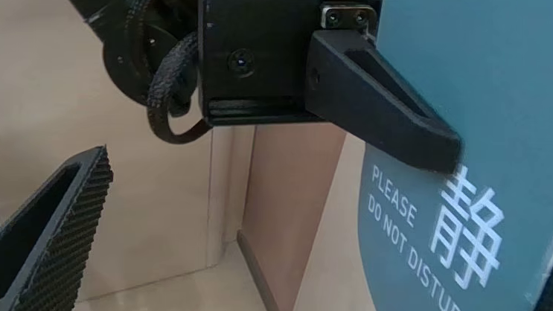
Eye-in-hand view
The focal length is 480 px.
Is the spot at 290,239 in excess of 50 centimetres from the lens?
Yes

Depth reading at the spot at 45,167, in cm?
76.3 centimetres

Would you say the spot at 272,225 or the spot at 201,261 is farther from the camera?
The spot at 201,261

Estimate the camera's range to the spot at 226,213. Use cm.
108.9 centimetres

